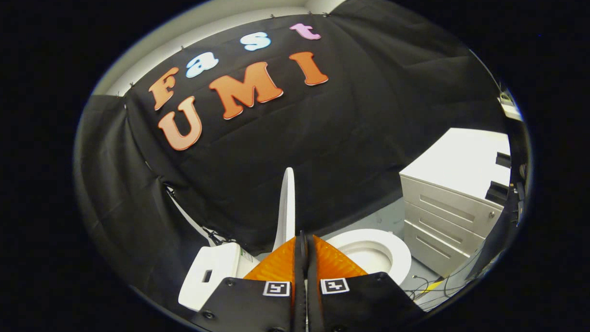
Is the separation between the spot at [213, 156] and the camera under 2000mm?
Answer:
yes
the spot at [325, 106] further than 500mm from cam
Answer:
yes
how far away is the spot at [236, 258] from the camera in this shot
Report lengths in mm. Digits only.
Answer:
432
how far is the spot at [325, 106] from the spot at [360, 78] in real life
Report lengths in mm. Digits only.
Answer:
431
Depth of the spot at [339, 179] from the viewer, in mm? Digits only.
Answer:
1161
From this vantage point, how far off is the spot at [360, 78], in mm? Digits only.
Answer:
949
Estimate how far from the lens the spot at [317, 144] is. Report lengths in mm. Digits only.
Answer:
1048
